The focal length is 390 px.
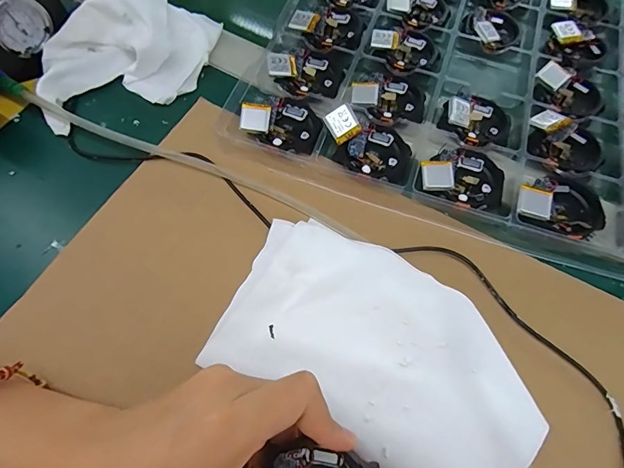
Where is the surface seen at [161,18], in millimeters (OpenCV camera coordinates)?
(-123, -176, 322)

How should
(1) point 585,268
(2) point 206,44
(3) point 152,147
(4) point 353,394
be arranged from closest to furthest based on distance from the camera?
1. (4) point 353,394
2. (1) point 585,268
3. (3) point 152,147
4. (2) point 206,44

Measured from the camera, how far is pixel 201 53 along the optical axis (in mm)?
331

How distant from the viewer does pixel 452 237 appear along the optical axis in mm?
287

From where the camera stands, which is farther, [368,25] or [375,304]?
[368,25]

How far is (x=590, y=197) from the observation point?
0.908ft

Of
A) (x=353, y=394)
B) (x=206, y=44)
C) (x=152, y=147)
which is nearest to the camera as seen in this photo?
(x=353, y=394)

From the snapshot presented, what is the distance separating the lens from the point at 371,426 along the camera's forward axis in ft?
0.716

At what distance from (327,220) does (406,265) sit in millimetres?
62

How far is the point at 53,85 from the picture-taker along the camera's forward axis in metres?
0.309

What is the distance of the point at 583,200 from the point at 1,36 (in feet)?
1.485

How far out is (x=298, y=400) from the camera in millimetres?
167

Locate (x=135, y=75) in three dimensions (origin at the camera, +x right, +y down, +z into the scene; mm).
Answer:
(-149, -133, 332)

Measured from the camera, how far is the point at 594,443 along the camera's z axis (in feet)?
0.715

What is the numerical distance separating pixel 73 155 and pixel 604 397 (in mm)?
392

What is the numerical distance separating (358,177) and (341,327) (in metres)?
0.108

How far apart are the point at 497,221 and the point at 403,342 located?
0.105m

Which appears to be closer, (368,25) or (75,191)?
(75,191)

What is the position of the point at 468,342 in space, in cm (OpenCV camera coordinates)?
(9.3, 6.4, 23.3)

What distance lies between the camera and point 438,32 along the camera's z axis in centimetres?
36.0

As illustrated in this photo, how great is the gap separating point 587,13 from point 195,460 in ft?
1.554

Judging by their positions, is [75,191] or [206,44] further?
[206,44]

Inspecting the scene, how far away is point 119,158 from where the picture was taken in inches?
11.68
